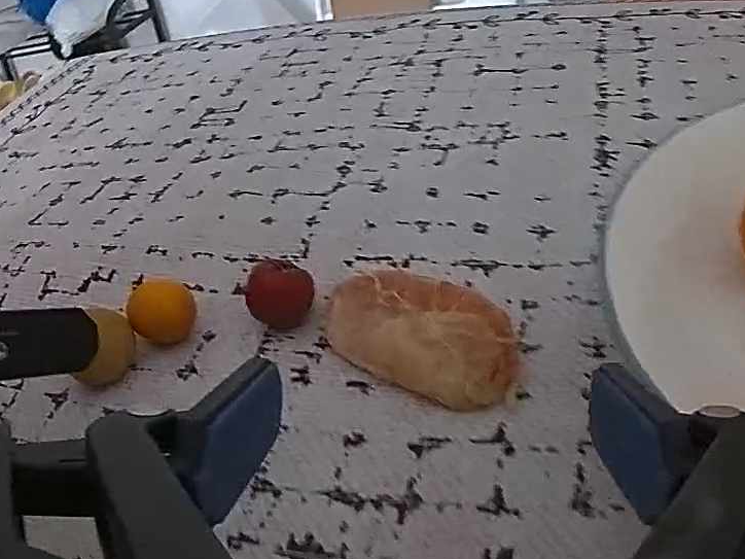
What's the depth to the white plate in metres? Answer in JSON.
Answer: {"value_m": 0.208}
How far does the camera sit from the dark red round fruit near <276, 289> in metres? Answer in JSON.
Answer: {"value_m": 0.253}
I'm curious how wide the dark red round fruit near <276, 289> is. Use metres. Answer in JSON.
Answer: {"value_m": 0.023}
